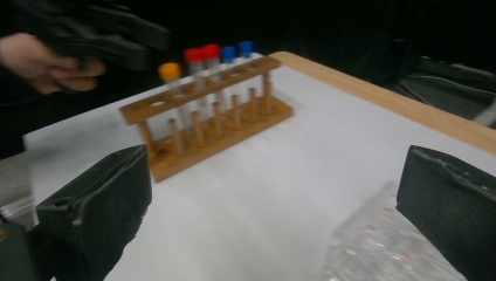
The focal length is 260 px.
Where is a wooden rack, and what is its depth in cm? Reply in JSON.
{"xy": [193, 143], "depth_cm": 36.6}
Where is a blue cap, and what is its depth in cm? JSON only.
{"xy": [228, 49], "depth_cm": 34.8}
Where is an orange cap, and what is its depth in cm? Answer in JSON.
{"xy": [170, 69], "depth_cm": 30.3}
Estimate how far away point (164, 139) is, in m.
0.377
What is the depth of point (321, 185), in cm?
31.0
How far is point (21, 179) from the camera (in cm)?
126.2
